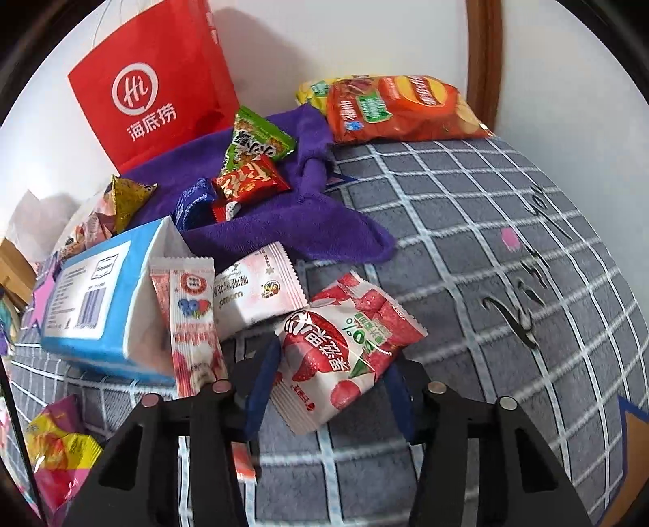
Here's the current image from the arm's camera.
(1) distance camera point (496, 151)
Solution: Maybe 228 mm.
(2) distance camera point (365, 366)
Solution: Maybe 95 mm.
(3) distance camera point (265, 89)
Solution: Maybe 338 mm.
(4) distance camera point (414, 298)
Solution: Maybe 135 mm.
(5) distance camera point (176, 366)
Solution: Maybe 94 mm.
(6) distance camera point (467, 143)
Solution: Maybe 239 mm.
